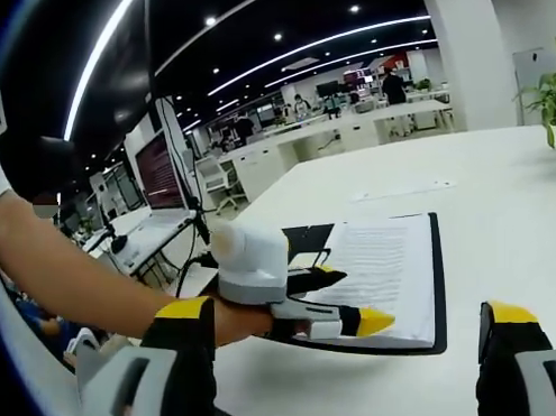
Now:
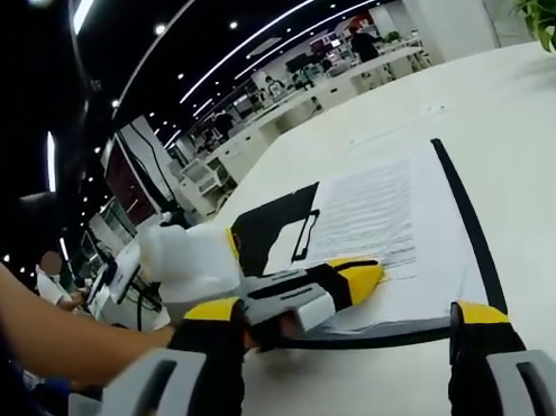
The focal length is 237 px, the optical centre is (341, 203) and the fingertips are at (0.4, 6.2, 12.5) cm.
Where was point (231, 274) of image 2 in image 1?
[284, 276]
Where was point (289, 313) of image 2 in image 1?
[305, 321]
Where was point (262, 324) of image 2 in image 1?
[283, 320]
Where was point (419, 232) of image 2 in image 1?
[402, 287]
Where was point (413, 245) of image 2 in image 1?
[396, 295]
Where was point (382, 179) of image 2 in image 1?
[384, 237]
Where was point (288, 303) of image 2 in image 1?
[308, 314]
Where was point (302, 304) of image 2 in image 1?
[318, 320]
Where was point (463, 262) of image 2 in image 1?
[426, 315]
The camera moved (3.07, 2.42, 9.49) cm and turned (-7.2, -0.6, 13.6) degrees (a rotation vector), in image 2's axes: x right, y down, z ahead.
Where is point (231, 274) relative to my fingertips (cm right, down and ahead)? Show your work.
In image 1: (284, 276)
Lens distortion: too large to triangulate
Depth by eye ≈ 13.9 cm
Right of the camera ≈ -7.2 cm
Down from the camera ≈ 4.7 cm
Offset = (right, down, depth) − fingertips = (-7.2, 4.7, 13.9) − (0.4, 6.2, 12.5) = (-7.6, -1.5, 1.4) cm
Is that point where the fingertips would close? no
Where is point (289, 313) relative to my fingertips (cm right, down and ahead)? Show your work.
In image 1: (305, 321)
Lens distortion: too large to triangulate
Depth by eye ≈ 14.6 cm
Right of the camera ≈ -3.6 cm
Down from the camera ≈ 7.5 cm
Offset = (right, down, depth) − fingertips = (-3.6, 7.5, 14.6) − (0.4, 6.2, 12.5) = (-4.0, 1.3, 2.1) cm
Is that point where the fingertips would close? no
